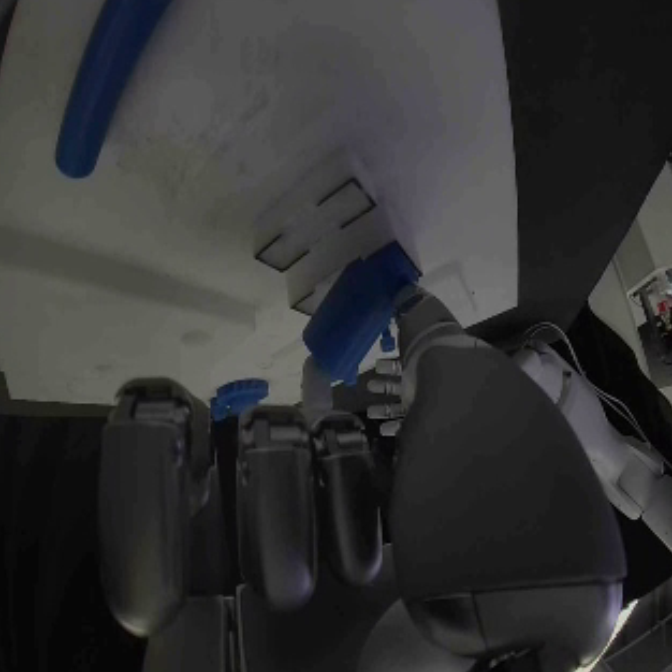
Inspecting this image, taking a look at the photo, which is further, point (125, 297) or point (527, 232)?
point (527, 232)

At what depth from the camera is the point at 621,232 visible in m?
0.188

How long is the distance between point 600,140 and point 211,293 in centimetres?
23.3

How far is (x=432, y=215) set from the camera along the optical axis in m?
0.149

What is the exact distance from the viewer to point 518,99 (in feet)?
0.301

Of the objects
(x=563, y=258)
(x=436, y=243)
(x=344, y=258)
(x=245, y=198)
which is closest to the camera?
(x=245, y=198)

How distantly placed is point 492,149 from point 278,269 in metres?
0.113

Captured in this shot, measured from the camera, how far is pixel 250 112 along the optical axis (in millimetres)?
86

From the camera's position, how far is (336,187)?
0.106 m

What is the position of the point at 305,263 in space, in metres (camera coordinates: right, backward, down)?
(-0.015, -0.142, -0.029)

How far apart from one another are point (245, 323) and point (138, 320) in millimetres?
67

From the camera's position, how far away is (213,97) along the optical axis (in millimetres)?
78

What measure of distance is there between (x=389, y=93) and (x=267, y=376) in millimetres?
279

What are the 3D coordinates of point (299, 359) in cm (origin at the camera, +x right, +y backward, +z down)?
(-3.9, -30.7, 2.0)

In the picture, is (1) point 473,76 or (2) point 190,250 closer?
(1) point 473,76

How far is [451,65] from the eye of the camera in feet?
0.264

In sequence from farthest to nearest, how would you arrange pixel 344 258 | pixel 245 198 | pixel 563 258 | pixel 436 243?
pixel 563 258 → pixel 436 243 → pixel 344 258 → pixel 245 198

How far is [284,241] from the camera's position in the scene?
12.6cm

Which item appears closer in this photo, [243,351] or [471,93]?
[471,93]

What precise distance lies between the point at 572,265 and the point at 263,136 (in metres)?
0.305

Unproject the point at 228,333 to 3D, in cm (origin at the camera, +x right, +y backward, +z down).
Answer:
(-7.1, -18.7, -0.2)

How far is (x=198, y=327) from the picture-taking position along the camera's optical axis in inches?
6.71

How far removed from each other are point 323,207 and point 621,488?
26.15 inches
